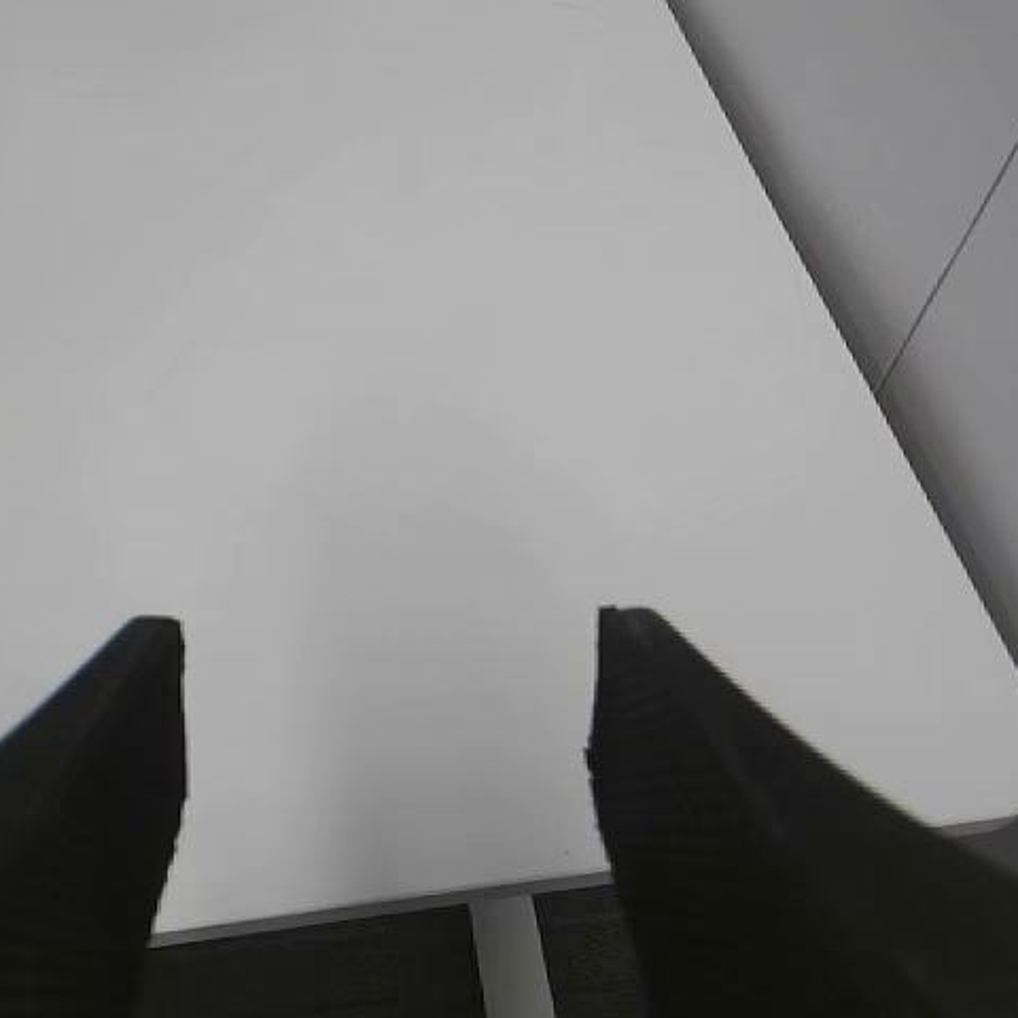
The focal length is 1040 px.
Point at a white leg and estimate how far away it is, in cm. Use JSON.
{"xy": [510, 953], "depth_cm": 94.3}
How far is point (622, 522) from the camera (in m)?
0.410
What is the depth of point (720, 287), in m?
0.492
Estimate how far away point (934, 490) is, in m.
0.453
